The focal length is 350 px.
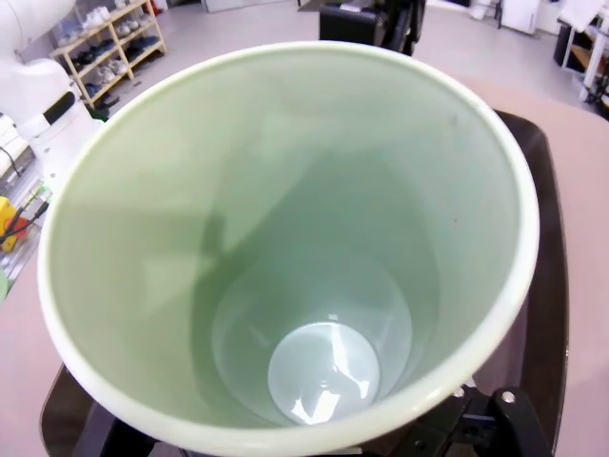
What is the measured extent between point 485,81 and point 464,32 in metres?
2.701

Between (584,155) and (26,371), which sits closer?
(26,371)

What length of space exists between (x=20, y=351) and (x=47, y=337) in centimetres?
3.7

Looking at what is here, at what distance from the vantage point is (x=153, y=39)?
2.586 meters

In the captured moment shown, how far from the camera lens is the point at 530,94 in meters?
0.321

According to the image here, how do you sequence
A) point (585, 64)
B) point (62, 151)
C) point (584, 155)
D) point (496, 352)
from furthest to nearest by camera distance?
point (585, 64)
point (62, 151)
point (584, 155)
point (496, 352)

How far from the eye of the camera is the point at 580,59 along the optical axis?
1690mm

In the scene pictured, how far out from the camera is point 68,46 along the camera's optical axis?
6.084ft

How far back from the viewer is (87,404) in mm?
176

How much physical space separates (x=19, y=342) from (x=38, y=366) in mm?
40

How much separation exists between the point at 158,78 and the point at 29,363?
8.662ft

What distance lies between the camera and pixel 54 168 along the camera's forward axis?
16.35 inches

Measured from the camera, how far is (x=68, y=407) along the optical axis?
166mm

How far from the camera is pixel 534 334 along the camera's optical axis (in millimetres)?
172

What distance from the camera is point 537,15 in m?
2.282

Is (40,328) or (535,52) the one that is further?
(535,52)

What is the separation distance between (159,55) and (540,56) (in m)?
3.268

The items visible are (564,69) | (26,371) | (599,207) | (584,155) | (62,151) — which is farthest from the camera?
(564,69)

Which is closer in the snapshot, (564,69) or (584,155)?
(584,155)

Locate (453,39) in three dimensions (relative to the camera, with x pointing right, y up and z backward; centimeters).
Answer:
(112.1, 152.9, -221.9)

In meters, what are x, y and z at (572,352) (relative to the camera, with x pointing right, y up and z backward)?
(0.165, -0.073, -0.163)

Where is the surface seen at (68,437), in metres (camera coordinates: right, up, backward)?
(-0.157, -0.131, -0.158)

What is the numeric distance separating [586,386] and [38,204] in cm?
71.8
